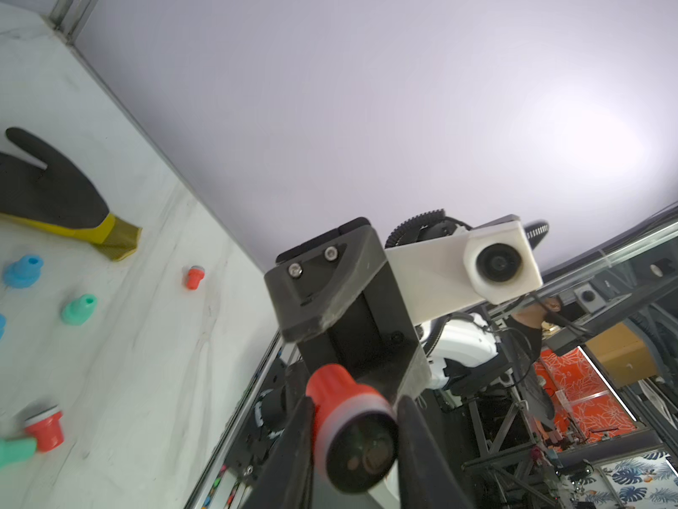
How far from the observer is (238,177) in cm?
68.7

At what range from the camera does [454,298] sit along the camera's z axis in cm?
16.5

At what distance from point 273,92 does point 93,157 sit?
331 millimetres

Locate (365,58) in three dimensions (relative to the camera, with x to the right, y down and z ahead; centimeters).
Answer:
(5.2, -35.0, 53.7)

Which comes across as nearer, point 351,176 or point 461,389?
point 461,389

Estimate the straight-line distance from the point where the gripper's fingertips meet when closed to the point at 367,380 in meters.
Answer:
0.053

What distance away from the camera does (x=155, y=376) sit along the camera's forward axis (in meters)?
0.418

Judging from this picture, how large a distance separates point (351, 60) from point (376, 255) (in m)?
0.524

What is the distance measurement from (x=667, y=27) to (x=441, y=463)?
749 millimetres

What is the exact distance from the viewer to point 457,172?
0.587 metres

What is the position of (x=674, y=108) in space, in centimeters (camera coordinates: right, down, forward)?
(60.8, -24.7, 47.1)

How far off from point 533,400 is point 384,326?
28.22 inches

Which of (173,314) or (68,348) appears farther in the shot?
(173,314)

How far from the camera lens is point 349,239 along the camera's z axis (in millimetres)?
152

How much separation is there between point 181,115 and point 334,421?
743mm

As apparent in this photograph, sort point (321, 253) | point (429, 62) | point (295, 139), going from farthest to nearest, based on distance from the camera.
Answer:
point (295, 139) → point (429, 62) → point (321, 253)

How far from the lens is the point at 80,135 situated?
0.504 metres

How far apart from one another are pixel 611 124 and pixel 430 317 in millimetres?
622

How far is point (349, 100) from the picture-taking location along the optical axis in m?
0.573

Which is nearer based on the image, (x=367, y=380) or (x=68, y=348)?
(x=367, y=380)

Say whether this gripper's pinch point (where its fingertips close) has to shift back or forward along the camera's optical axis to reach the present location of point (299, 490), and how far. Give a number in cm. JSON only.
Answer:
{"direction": "back", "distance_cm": 3.5}

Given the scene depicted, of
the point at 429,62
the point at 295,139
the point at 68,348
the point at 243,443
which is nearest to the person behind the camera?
the point at 68,348

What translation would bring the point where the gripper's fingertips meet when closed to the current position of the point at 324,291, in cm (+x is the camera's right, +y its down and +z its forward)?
(-1.2, -3.5, 2.1)

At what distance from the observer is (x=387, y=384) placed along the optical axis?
133 mm

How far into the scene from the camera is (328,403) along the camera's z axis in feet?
0.293

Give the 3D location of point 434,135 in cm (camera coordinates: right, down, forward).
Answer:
(19.6, -22.8, 56.6)

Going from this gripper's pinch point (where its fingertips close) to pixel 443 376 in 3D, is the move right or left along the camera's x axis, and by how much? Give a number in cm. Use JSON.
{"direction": "right", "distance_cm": 16.4}
